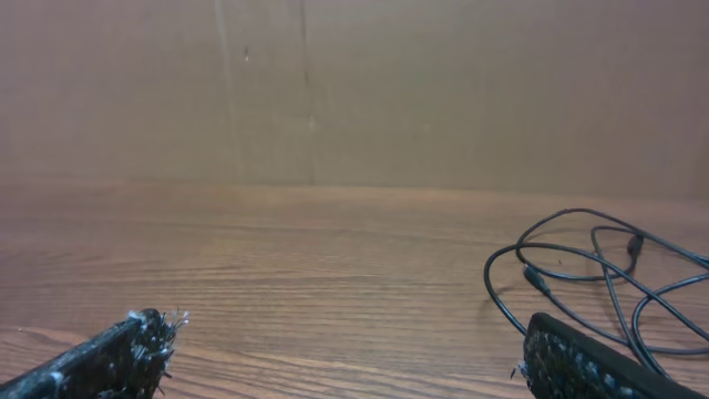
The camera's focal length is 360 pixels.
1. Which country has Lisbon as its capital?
Portugal
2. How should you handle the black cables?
Grip them gently and lift slowly so the loops don't snag or pull tight.
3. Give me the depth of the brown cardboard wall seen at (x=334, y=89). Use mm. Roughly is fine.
587 millimetres.
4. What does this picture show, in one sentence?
It shows a mostly bare wood-grained surface with some looped black cabling on the right, a brown panel behind it, and two dark gripper fingers in the lower corners.
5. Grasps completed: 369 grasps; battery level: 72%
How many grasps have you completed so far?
You have completed 369 grasps.
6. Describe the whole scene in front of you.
A wooden surface with visible grain stretches out in front of a plain brown wall that looks like cardboard. Thin black cables lie in a loose tangle on the right side. The dark, worn-looking tips of your gripper show at the bottom left and bottom right.
